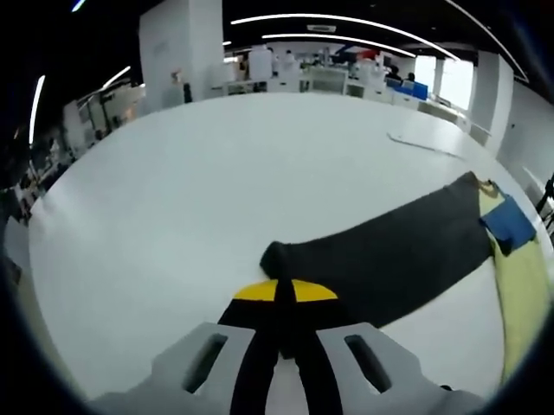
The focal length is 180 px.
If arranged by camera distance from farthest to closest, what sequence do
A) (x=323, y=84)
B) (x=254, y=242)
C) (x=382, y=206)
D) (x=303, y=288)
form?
(x=323, y=84) → (x=382, y=206) → (x=254, y=242) → (x=303, y=288)

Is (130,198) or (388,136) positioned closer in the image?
(130,198)

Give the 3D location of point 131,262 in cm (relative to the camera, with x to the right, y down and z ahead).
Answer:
(-17.3, 6.6, 14.6)

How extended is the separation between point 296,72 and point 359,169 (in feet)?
7.07

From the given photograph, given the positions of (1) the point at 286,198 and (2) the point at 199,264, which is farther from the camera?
(1) the point at 286,198

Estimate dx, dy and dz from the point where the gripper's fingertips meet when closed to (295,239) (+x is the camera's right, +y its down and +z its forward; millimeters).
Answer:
(13, -17, 46)

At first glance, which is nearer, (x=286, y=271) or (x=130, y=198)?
(x=286, y=271)

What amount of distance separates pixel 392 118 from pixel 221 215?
0.64 metres

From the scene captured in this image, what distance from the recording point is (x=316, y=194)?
21.8 cm

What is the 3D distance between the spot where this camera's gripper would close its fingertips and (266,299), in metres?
0.04

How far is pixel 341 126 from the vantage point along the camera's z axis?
40.3cm

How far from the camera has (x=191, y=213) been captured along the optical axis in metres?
0.20

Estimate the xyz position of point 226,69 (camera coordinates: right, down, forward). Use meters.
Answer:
(-0.728, -1.684, 1.766)

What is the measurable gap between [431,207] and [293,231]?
0.19 meters

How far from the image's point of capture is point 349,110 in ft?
1.77

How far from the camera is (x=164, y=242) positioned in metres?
0.17

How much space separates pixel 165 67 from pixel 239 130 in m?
2.49

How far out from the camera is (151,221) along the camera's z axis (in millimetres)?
191

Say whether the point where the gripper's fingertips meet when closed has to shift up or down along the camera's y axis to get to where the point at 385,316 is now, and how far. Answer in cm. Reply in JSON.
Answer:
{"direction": "down", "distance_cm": 3.7}

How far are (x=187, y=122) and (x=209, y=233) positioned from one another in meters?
0.54

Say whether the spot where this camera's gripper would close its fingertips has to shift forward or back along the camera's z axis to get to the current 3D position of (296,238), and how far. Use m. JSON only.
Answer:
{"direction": "forward", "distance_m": 0.048}

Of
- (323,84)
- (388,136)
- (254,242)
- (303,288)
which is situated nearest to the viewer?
(303,288)

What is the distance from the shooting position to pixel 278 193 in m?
0.22

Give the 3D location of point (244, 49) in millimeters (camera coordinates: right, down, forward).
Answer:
(-1115, -4309, 3694)

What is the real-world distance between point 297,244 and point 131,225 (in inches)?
8.84

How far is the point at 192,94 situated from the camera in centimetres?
182.2

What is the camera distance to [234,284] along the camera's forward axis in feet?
0.45
